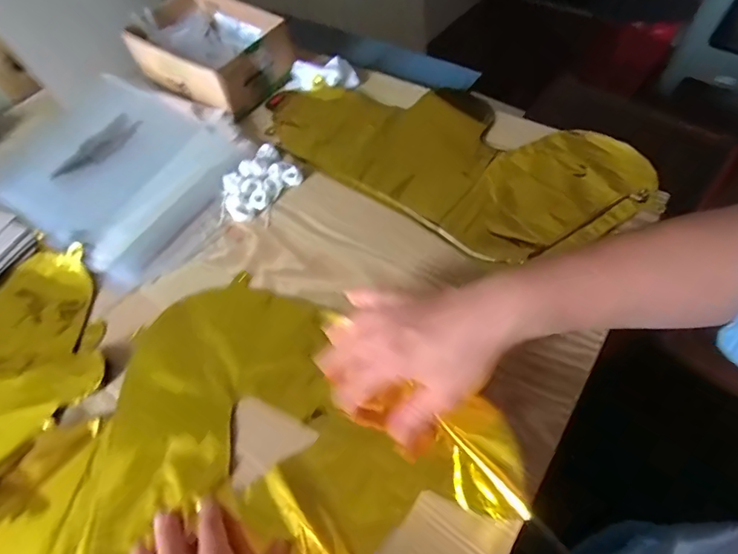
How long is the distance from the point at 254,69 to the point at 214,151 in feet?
0.400

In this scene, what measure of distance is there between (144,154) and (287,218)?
0.212 meters

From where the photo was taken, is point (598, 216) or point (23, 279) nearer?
point (598, 216)

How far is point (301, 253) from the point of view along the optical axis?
49.3 cm

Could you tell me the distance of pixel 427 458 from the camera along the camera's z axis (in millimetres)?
389

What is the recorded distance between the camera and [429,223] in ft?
1.603

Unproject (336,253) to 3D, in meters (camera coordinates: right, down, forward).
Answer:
(-0.030, -0.023, 0.489)

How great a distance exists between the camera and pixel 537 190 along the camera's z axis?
489mm

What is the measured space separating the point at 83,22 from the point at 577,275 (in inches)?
27.34

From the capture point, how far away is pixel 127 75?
68.8cm

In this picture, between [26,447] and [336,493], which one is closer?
[336,493]

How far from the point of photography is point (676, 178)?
3.236ft

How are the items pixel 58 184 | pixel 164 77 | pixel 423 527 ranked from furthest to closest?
pixel 164 77
pixel 58 184
pixel 423 527

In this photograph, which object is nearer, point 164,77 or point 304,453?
point 304,453

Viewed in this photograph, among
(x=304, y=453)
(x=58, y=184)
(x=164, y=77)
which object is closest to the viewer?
(x=304, y=453)

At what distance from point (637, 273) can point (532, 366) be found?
124mm

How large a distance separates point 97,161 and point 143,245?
0.149m

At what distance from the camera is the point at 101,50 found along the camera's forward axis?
0.672 m

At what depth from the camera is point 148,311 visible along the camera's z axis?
1.576 ft

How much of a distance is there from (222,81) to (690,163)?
92.6 centimetres

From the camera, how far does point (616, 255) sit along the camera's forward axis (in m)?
0.315

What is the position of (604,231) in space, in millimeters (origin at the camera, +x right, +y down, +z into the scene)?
(230, -44, 445)

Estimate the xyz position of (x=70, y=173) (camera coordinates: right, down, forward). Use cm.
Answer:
(-33.9, -11.9, 58.6)
